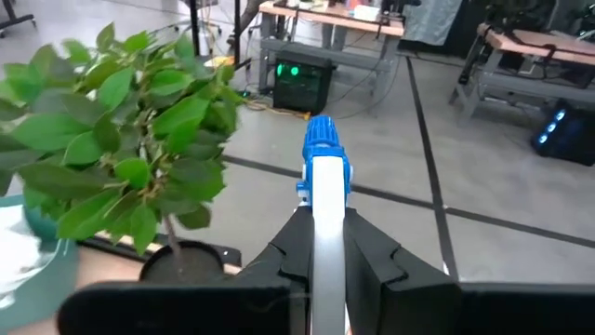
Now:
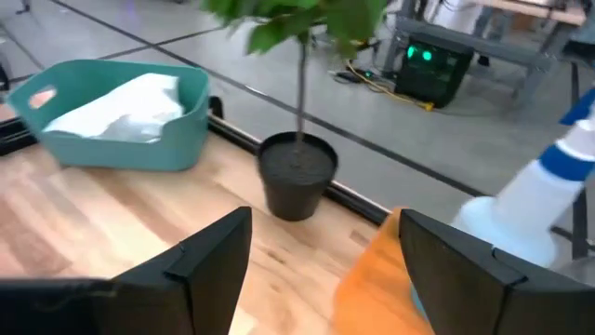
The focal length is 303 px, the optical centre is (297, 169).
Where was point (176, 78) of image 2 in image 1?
[20, 207]
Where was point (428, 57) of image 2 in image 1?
[295, 72]
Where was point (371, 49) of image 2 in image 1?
[243, 68]
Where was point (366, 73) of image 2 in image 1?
[243, 93]
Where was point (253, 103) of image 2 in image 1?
hidden
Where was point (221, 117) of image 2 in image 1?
hidden
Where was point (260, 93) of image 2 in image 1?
hidden
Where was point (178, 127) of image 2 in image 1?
[38, 279]
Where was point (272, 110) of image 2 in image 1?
hidden
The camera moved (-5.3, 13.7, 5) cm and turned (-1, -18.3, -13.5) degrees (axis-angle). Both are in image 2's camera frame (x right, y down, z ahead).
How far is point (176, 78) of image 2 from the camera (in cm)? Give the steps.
Same point in image 1: (20, 207)
Lens distortion: small
Without the rotation = (20, 207) rotated by (1, 18.3, 13.5) degrees = (160, 152)
Shift in y = 152 - 78 = 74 px
Pixels from centre = 152 - 169 = -17 px
Depth = (focal length * move down - pixels from centre * move ahead) / shift = (303 * 13.7 - (-17) * 5) / 74 = (4151.1 - (-85)) / 74 = 4236.1 / 74 = 57.2 cm
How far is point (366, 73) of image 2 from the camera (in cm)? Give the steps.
Same point in image 1: (243, 93)
Lens distortion: small
Without the rotation = (243, 93) rotated by (1, 18.3, 13.5) degrees = (360, 88)
Shift in y = 88 - 73 = 15 px
Pixels from centre = 88 - 169 = -81 px
Depth = (focal length * move down - pixels from centre * move ahead) / shift = (303 * 13.7 - (-81) * 5) / 15 = (4151.1 - (-405)) / 15 = 4556.1 / 15 = 303.7 cm
